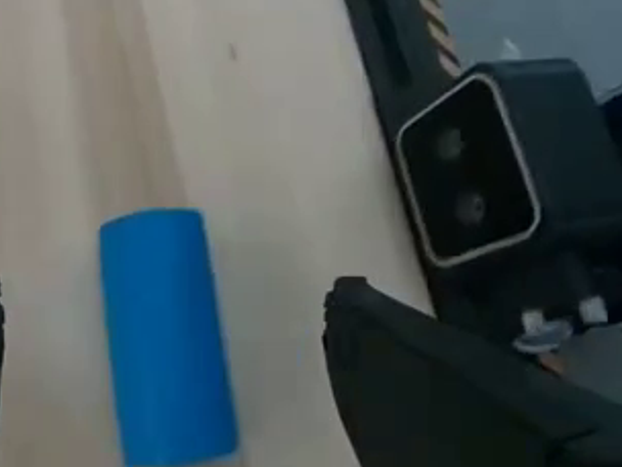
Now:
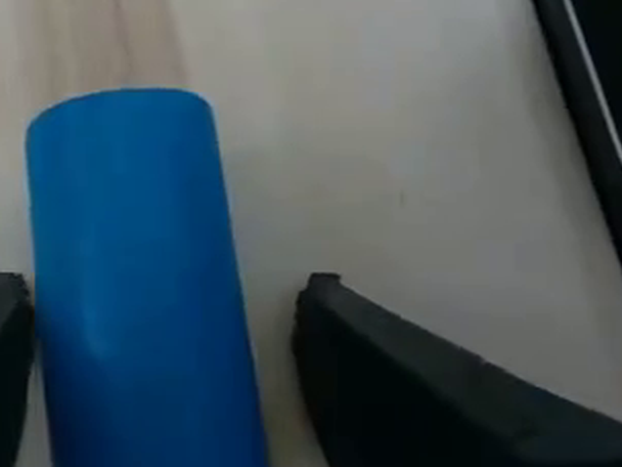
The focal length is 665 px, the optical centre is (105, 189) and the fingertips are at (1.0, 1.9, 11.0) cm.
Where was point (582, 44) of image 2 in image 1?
[409, 180]
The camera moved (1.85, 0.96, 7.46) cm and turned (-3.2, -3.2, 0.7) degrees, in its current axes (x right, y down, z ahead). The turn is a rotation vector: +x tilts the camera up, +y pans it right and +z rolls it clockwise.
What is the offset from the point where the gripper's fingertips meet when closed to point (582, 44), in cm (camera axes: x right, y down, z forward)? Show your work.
In image 1: (409, 180)
Lens distortion: small
Without the rotation = (409, 180) rotated by (3.2, 3.2, -0.7) degrees = (456, 138)
Parallax in x = 456 − 582 = -126 px
Pixels from centre = 456 − 105 = 351 px
Depth = (focal length × move right − pixels from centre × move ahead) ÷ parallax = (665 × 1.85 − 351 × 7.46) ÷ (-126) = (1230.25 − 2618.46) ÷ (-126) = -1388.21 ÷ (-126) = 11.0 cm
Right of the camera = (x − centre x) × depth ÷ focal length = (582 − 105) × 11.0 ÷ 665 = 7.9 cm
Down from the camera = (y − centre y) × depth ÷ focal length = (44 − 189) × 11.0 ÷ 665 = -2.4 cm
Offset = (right, down, depth) − fingertips = (7.9, -2.4, 11.0) − (1.0, 1.9, 11.0) = (6.9, -4.3, 0.0) cm
Between the fingers? no
